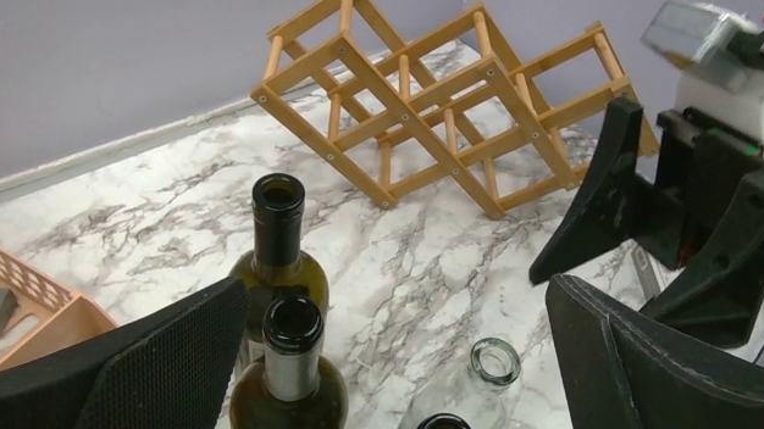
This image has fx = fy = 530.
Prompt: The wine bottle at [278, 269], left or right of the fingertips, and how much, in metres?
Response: Left: 0.082 metres

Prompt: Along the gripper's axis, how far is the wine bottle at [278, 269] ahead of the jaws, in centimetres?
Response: Approximately 11.0 centimetres

